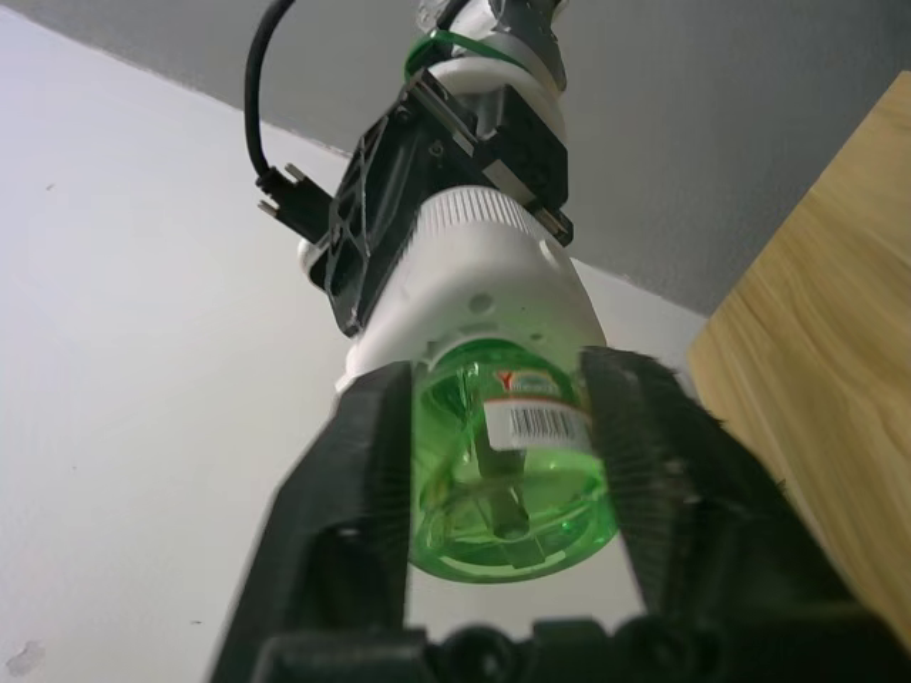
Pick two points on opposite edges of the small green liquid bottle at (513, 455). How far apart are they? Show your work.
Physical size ≈ 5.1 cm
Edge pixels: (513, 343), (513, 581)
Apparent size = 581 - 343 = 238 px
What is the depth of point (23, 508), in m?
0.34
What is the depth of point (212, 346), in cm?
49.5
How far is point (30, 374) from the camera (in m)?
0.41
